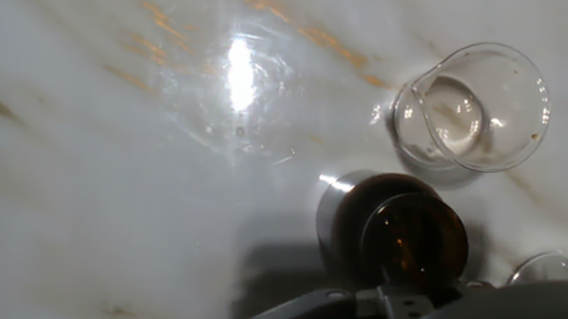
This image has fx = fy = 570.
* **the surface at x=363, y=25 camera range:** 0.32 m
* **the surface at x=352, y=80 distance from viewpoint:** 0.32 m
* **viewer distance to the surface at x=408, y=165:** 0.32 m
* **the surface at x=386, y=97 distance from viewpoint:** 0.32 m
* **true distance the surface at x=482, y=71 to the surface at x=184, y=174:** 0.18 m
